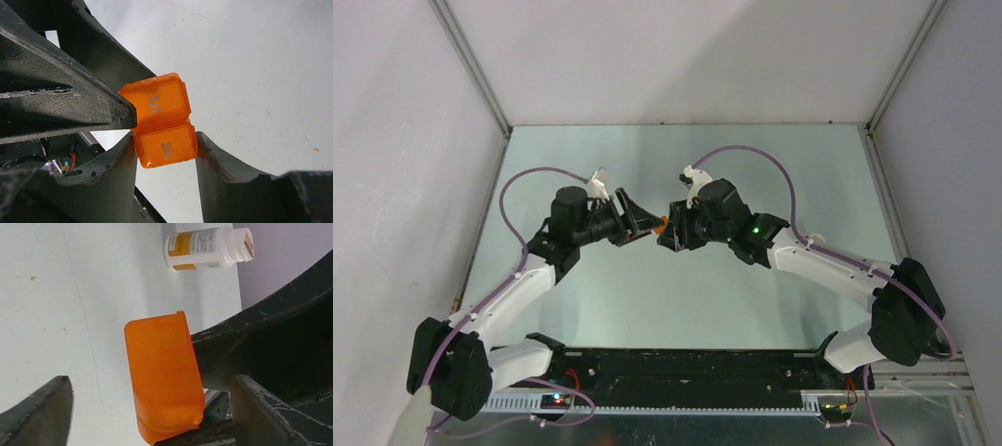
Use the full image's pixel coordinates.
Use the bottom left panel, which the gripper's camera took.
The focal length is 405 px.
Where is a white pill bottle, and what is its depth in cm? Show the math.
Position in the image: (207, 246)
Edges: (164, 251), (254, 244)
Span in the image = √((254 - 164)² + (251 - 244)²) = 90 px
Real span ≈ 11.4 cm
Distance from the camera = focal length × real span / span in the image = 405 × 11.4 / 90 = 51.3 cm
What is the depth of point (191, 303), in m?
0.594
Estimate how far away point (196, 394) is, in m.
0.148
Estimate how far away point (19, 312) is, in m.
0.330
